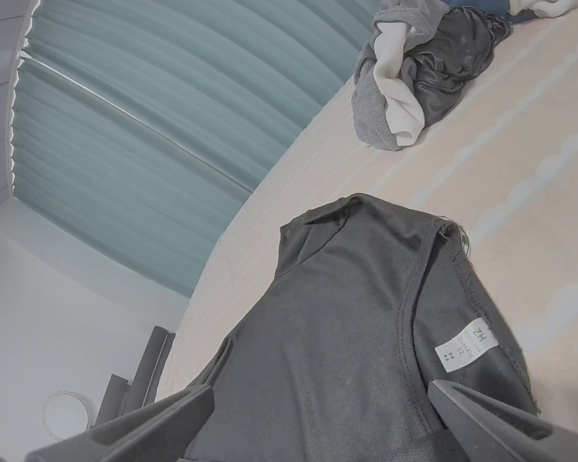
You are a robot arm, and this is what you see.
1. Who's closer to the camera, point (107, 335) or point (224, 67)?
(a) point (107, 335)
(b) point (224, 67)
(b)
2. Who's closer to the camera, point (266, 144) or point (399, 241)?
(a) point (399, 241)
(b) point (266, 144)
(a)
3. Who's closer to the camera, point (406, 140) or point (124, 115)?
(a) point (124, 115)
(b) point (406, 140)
(b)
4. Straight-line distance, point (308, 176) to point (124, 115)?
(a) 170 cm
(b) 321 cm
(a)
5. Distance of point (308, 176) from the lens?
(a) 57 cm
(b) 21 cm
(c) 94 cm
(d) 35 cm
(a)
